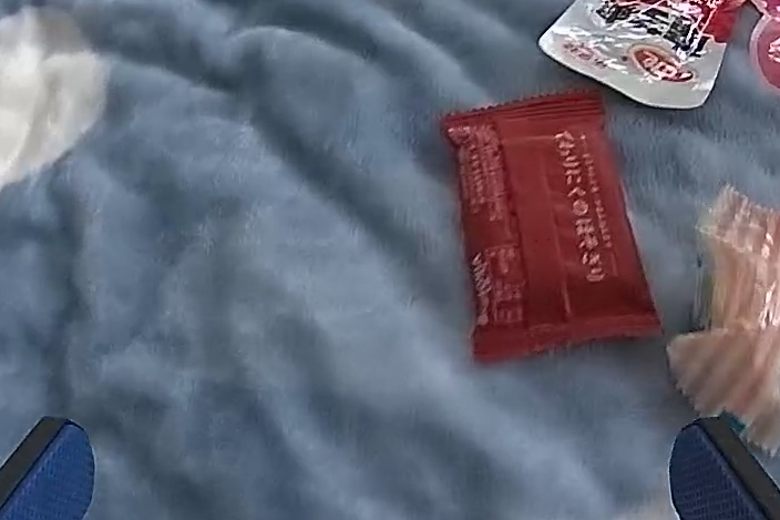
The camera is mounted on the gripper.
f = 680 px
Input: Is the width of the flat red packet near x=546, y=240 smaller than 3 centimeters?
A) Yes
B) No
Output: B
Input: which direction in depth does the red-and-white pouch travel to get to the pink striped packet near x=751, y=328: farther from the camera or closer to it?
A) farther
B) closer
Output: B
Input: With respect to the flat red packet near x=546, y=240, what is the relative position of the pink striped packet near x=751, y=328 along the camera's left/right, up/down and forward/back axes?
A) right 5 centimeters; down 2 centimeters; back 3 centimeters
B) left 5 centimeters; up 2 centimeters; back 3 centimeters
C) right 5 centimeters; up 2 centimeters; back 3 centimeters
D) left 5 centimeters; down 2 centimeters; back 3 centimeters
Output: A
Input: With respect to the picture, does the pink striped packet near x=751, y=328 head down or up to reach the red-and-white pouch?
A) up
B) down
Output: A
